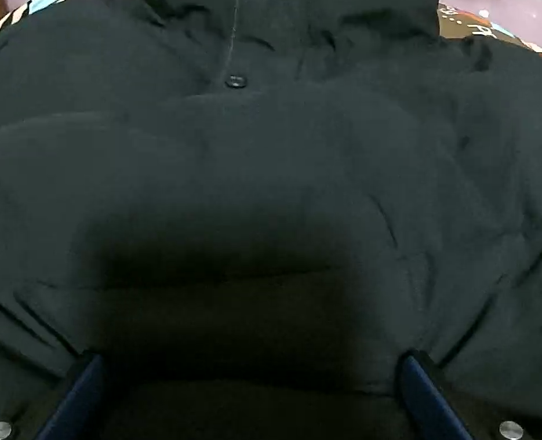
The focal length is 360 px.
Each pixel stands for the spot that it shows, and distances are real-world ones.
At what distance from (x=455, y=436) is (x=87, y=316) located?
0.113 m

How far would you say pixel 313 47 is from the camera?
0.714 feet

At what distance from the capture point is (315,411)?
0.095 meters

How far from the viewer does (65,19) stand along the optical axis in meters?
0.188

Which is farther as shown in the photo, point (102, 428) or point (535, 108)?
point (535, 108)

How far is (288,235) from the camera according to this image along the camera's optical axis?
0.110 meters

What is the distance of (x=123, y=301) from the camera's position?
10.3 centimetres

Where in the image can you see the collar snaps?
[235,81]

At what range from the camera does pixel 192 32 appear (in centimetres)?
21.6

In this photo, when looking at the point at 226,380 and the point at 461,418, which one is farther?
the point at 226,380

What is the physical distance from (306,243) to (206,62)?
140 mm

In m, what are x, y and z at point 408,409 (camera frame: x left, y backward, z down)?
(-0.045, -0.096, 0.059)

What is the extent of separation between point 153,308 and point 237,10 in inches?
8.02

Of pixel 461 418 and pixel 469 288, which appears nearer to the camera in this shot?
pixel 461 418

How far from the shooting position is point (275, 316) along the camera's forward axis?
0.103 meters

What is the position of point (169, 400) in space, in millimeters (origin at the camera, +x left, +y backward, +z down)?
(31, -95, 54)

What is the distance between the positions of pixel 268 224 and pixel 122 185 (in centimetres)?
4.9

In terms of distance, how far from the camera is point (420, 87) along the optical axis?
15.9 centimetres
